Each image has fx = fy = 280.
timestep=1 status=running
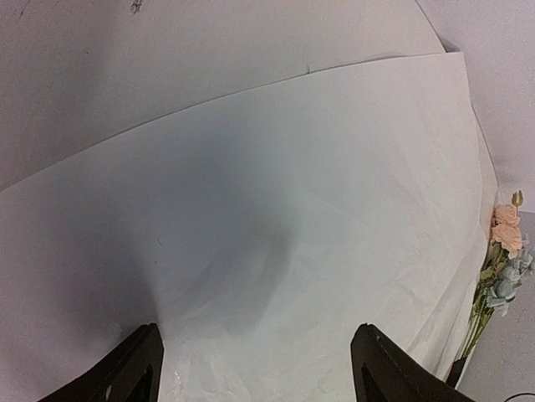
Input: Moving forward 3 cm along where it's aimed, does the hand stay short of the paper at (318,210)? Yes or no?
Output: Yes
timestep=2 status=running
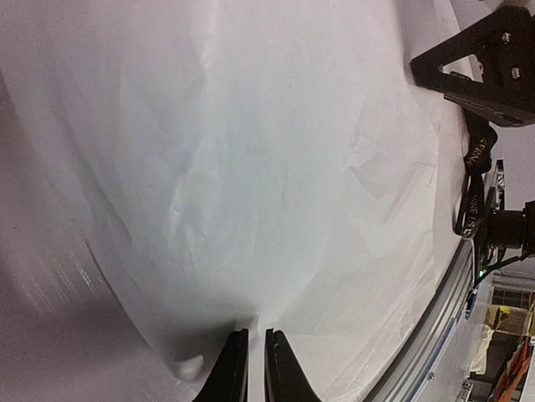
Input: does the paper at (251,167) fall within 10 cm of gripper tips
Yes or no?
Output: Yes
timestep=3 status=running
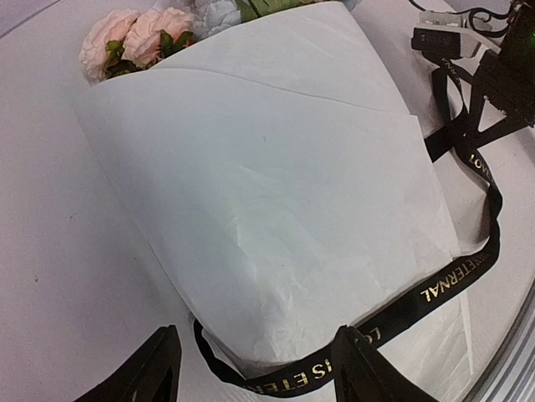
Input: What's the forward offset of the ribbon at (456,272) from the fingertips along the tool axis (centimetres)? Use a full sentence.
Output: The forward offset of the ribbon at (456,272) from the gripper's fingertips along the tool axis is 7.1 cm.
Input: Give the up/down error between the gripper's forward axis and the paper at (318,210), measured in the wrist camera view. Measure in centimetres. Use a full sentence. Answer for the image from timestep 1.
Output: For the arm to point straight at the paper at (318,210), its up/down shift in the gripper's own frame is 2.1 cm up.
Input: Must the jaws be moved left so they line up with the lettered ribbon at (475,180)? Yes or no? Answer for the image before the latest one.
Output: No
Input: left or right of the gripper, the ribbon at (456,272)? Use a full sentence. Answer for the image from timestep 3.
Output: Horizontally, the ribbon at (456,272) is offset from the gripper to the right.
